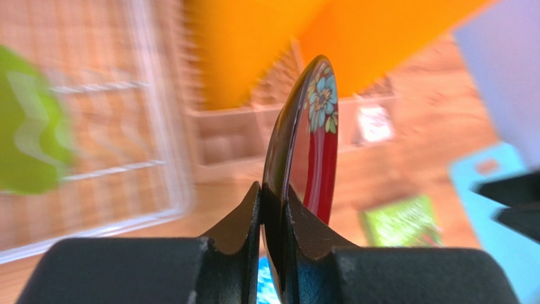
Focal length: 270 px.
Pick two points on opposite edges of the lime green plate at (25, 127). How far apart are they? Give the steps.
Actual span ≈ 14.1 cm
Edges: (36, 69), (36, 194)
Span in pixels = 194 - 69 = 125 px
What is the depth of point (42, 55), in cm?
35.0
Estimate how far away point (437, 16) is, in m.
0.285
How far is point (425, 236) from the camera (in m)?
0.452
